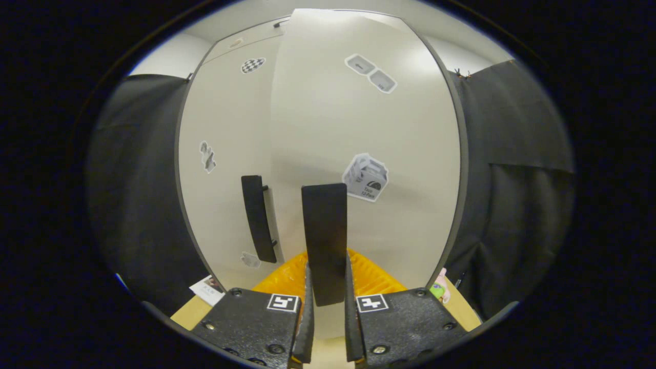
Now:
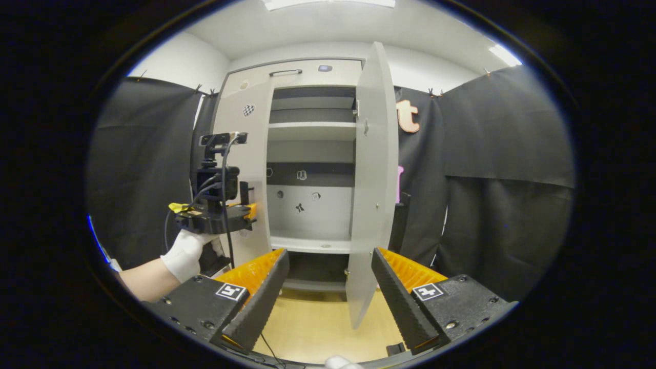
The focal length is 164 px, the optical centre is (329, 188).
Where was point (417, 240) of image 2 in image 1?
[459, 238]
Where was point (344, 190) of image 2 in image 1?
hidden
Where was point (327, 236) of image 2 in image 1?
hidden
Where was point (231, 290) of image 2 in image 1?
on the gripper
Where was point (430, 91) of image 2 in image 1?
[457, 71]
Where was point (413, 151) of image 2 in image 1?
hidden
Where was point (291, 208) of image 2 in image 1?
hidden
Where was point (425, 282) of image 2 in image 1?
on the gripper
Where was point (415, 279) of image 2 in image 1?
on the gripper
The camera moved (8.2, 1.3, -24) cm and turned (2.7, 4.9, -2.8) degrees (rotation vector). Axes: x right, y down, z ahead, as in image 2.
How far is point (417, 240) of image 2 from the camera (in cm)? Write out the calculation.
Same point in image 1: (459, 238)
Lens distortion: too large to triangulate
Depth: about 104.4 cm
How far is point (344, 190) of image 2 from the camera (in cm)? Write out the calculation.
Same point in image 1: hidden, so can't triangulate
Depth: about 76.9 cm
